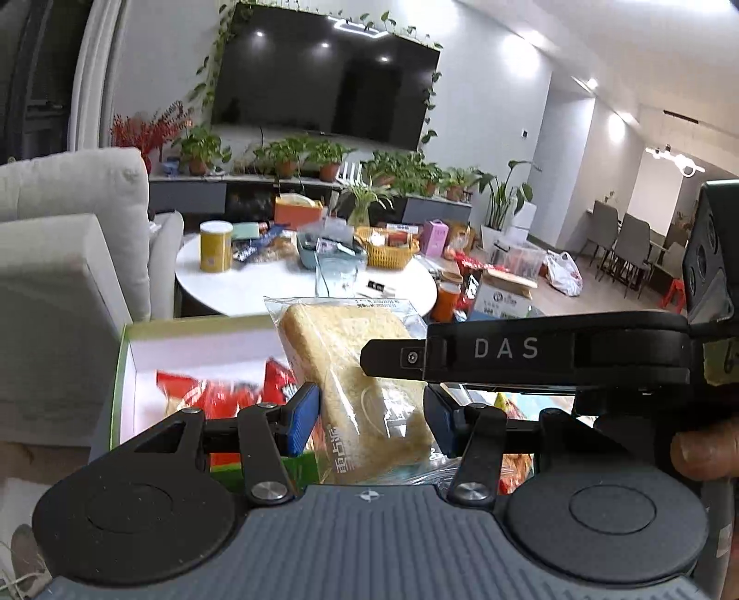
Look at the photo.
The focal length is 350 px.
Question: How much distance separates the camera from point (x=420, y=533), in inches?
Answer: ~2.0 in

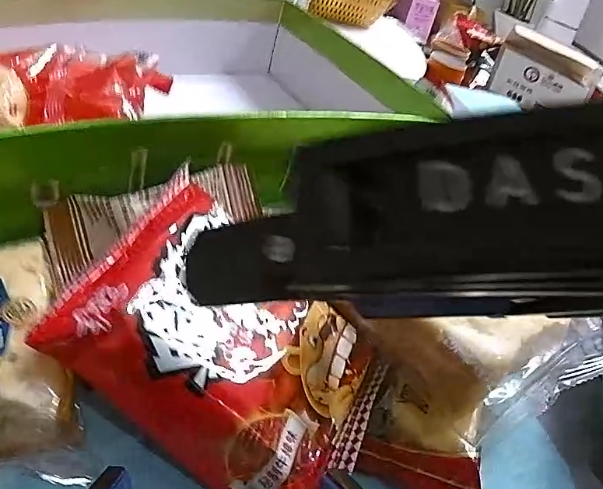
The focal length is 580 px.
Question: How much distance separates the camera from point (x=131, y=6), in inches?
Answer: ~14.4 in

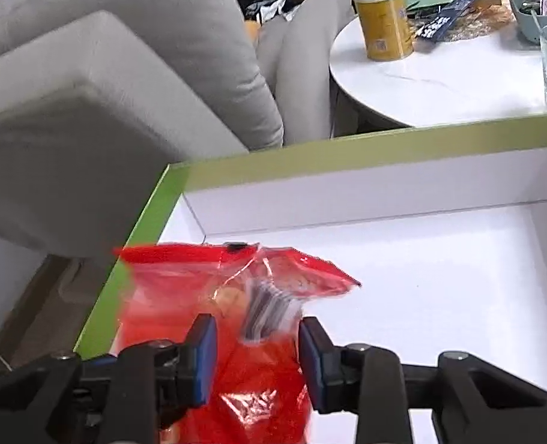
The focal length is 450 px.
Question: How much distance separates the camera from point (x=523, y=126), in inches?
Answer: ~8.8 in

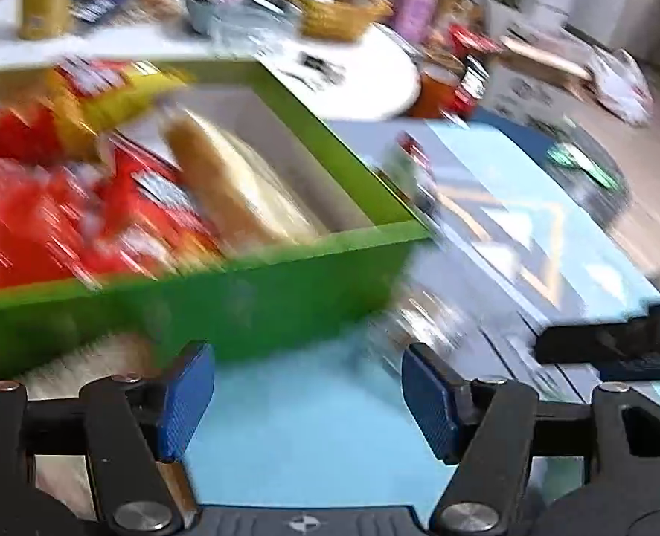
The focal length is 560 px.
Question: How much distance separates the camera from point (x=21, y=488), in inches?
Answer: ~2.4 in

